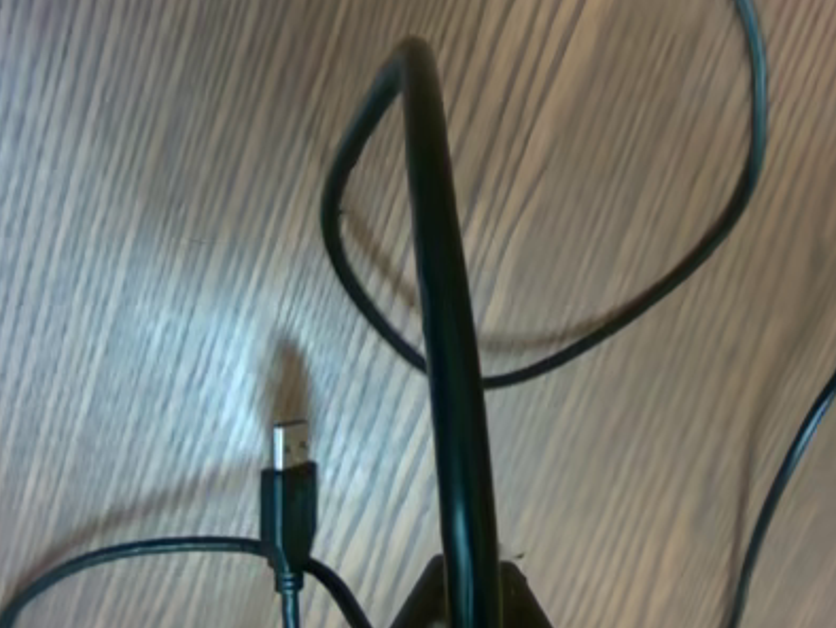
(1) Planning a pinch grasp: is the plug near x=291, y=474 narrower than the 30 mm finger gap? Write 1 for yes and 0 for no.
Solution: 1
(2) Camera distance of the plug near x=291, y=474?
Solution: 23.1 cm or so.
